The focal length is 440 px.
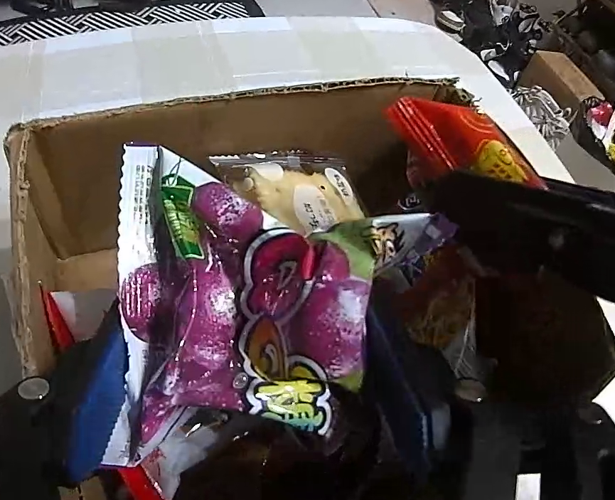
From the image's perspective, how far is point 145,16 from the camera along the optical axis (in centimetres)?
104.9

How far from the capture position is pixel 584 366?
12.7 cm

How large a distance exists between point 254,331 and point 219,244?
0.94 inches

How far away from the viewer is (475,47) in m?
1.367

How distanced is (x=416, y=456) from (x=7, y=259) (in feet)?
0.812

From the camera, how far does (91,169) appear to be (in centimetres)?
15.9

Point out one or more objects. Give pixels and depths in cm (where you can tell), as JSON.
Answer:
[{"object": "clear biscuit packet", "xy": [303, 185]}, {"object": "purple gummy packet", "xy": [253, 299], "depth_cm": 10.6}, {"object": "red packet", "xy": [466, 142], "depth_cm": 13.8}]

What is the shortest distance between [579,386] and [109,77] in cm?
36.4

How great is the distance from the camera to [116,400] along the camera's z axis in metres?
0.088

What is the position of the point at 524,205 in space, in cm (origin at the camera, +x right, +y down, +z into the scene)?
(6.2, -1.1, 11.3)

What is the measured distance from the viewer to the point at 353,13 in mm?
1355

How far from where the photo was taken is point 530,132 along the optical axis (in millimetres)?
360

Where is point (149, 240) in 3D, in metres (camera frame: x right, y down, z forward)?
(-0.042, -0.002, 0.112)

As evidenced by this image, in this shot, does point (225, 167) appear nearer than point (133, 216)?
No

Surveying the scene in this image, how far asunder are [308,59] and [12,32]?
1147mm

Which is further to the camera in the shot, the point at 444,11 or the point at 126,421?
the point at 444,11

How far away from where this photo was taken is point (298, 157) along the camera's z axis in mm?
193

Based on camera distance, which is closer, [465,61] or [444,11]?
[465,61]
